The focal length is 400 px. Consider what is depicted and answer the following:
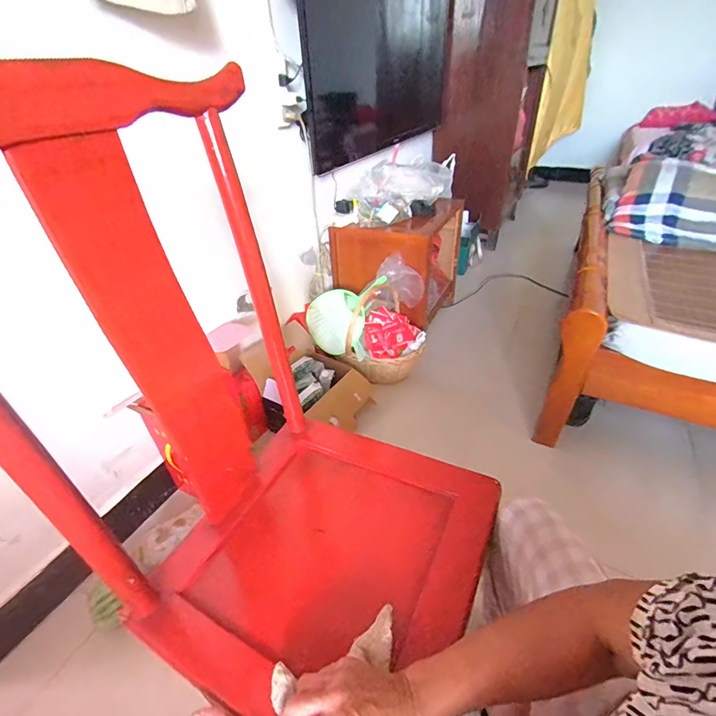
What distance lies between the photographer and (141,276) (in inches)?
18.07

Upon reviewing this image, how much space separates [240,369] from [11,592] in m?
0.68

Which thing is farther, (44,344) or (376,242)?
(376,242)

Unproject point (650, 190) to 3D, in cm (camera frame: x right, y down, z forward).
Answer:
(114.2, -65.5, 154.7)

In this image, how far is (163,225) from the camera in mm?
1024

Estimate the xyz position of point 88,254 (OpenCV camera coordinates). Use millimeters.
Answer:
(-279, -107, 410)

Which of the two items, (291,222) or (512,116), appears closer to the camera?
(291,222)

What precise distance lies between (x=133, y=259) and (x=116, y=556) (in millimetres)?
337

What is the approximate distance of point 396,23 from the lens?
2223 millimetres

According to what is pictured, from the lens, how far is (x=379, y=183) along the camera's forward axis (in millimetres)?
1594

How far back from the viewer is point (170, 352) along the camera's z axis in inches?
19.60

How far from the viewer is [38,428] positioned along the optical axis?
88.4 cm

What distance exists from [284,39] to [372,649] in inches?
56.20

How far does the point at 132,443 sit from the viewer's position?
1.07 meters

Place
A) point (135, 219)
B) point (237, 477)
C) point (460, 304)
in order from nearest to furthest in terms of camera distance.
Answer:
point (135, 219)
point (237, 477)
point (460, 304)

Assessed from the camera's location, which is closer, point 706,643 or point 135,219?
point 706,643

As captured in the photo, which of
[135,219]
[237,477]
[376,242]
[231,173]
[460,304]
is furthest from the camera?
[460,304]

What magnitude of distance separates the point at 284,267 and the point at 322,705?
1.31 m

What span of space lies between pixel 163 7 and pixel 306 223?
0.78 m

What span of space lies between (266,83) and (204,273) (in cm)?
58.2

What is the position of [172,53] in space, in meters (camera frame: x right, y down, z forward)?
(-0.385, -0.633, 0.821)

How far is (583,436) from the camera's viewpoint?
1.21 metres

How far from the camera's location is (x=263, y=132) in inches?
48.15
